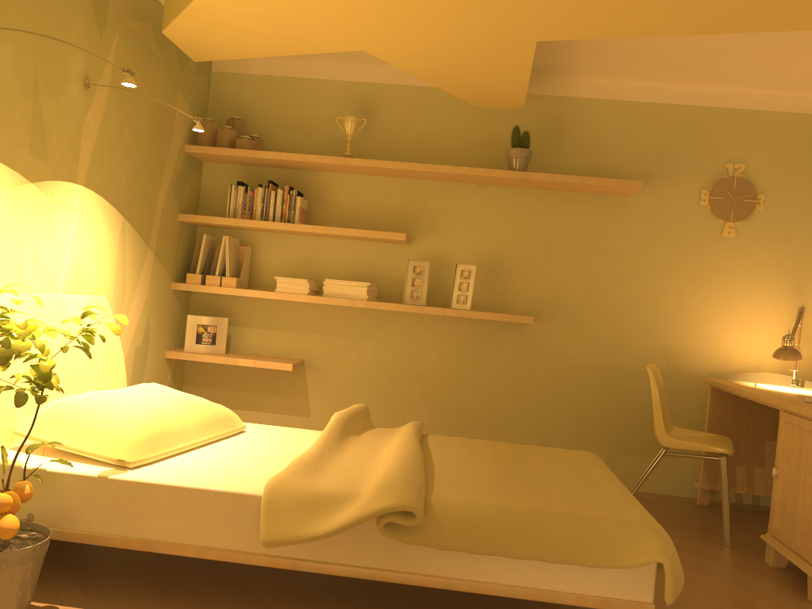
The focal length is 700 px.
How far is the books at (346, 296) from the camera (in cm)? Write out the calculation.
Edges: (323, 296), (376, 297)
Physical size ≈ 31.4 cm
Size in the image = √((376 − 323)² + (297 − 296)²) = 53 px
Depth = focal length × physical size / size in the image = 700 × 31.4 / 53 = 414.7 cm
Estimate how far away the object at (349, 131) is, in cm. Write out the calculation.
Edges: (350, 116), (350, 157)
Physical size ≈ 24.7 cm
Size in the image = 157 − 116 = 41 px
Depth = focal length × physical size / size in the image = 700 × 24.7 / 41 = 421.7 cm
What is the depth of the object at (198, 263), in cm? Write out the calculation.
Edges: (211, 236), (194, 284)
Physical size ≈ 30.7 cm
Size in the image = √((211 − 194)² + (284 − 236)²) = 51 px
Depth = focal length × physical size / size in the image = 700 × 30.7 / 51 = 421.4 cm
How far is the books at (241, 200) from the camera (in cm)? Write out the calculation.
Edges: (243, 181), (239, 218)
Physical size ≈ 22.1 cm
Size in the image = √((243 − 239)² + (218 − 181)²) = 37 px
Depth = focal length × physical size / size in the image = 700 × 22.1 / 37 = 418.1 cm
